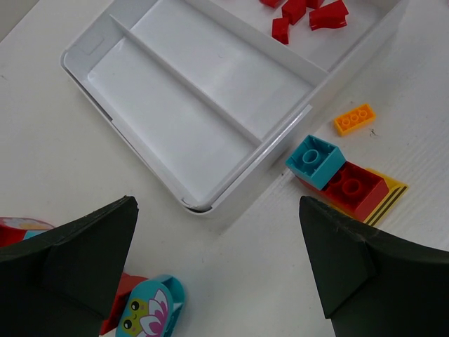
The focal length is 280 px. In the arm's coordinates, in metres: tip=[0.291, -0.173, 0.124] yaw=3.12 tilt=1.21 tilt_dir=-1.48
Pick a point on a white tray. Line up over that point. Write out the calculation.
White tray: at (205, 95)
Spot straight below the gripper: (256, 225)
Gap right in the picture ~ -0.044 m
Gap up in the picture ~ 0.131 m
Picture right, in the arm's axes = (cos(yaw), sin(yaw)) = (cos(3.12), sin(3.12)) = (-1.000, 0.022)
Picture up, in the arm's axes = (-sin(yaw), cos(yaw)) = (-0.022, -1.000)
Move = gap right * picture right + gap up * picture up = -0.044 * (-1.000, 0.022) + 0.131 * (-0.022, -1.000) = (0.041, -0.132) m
Goal = tip + move = (0.291, -0.173) + (0.041, -0.132) = (0.332, -0.305) m
Length of the move = sqrt(0.041**2 + (-0.132)**2) = 0.138 m
Lined up already (within 0.02 m)? 0.138 >= 0.02, so no
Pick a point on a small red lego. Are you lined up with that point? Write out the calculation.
Small red lego: at (293, 10)
Spot straight below the gripper: (256, 225)
Gap right in the picture ~ 0.052 m
Gap up in the picture ~ 0.208 m
Picture right, in the arm's axes = (cos(yaw), sin(yaw)) = (cos(3.12), sin(3.12)) = (-1.000, 0.022)
Picture up, in the arm's axes = (-sin(yaw), cos(yaw)) = (-0.022, -1.000)
Move = gap right * picture right + gap up * picture up = 0.052 * (-1.000, 0.022) + 0.208 * (-0.022, -1.000) = (-0.057, -0.207) m
Goal = tip + move = (0.291, -0.173) + (-0.057, -0.207) = (0.234, -0.380) m
Length of the move = sqrt((-0.057)**2 + (-0.207)**2) = 0.215 m
Lined up (within 0.02 m)? 0.215 >= 0.02, so no
